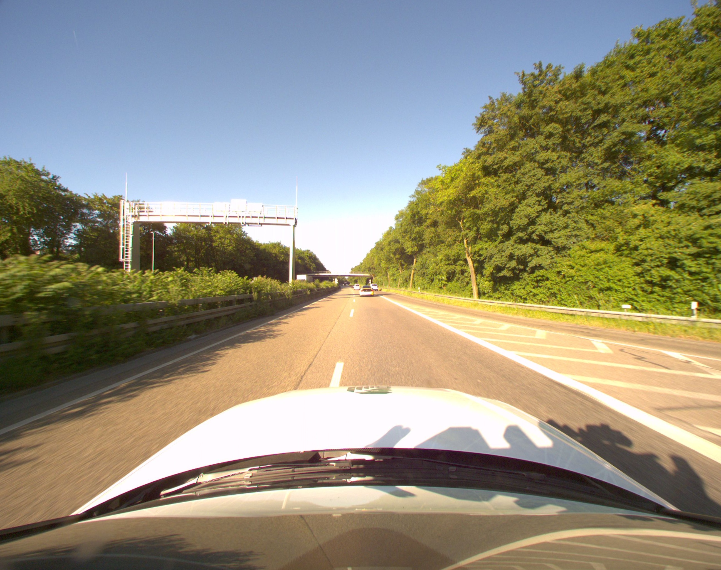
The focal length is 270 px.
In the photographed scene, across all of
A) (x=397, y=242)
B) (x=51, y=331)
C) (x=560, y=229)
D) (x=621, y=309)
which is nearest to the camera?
(x=51, y=331)

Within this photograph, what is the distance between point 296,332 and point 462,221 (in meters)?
20.0

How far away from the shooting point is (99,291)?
577 centimetres

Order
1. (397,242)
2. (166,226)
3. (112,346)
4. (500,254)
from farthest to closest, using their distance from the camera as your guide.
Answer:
(166,226) > (397,242) > (500,254) > (112,346)

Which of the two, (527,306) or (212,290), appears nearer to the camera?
(212,290)

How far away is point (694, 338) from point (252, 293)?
1745 cm

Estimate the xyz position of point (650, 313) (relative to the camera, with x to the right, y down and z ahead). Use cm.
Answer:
(1071, 113, 1013)

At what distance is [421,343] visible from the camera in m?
6.76

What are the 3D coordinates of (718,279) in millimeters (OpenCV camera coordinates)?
(12853, -142, 9837)

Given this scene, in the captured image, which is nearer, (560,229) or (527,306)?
(527,306)

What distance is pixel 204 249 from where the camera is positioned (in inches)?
2674

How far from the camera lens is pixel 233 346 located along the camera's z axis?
699 cm

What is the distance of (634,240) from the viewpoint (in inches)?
509

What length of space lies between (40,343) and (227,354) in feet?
9.36

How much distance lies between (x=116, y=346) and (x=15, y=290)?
1771mm

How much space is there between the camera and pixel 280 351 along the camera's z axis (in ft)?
20.5

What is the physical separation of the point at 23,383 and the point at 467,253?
25044 millimetres

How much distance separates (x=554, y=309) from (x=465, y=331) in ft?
27.7

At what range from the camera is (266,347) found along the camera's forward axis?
666 centimetres

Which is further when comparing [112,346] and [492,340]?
[492,340]

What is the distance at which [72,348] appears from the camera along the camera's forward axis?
191 inches

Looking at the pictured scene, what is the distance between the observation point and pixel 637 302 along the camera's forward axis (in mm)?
12231

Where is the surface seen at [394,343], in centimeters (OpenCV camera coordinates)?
(73, 150, 690)
